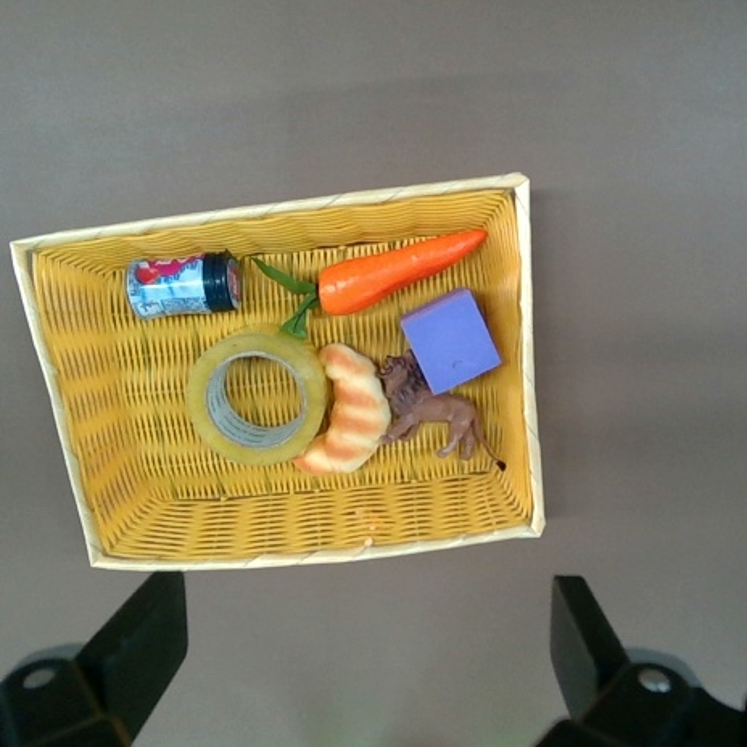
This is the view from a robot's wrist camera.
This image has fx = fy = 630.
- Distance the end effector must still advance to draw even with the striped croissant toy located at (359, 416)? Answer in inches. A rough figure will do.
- ~14in
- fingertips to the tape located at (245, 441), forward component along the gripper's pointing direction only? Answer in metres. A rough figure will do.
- ~0.35m
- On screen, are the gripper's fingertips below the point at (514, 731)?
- no
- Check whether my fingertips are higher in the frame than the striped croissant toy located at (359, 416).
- no
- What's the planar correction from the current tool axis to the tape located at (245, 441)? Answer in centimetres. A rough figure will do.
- left 13cm and down 5cm
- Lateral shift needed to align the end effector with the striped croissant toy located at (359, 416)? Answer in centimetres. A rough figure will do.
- left 3cm
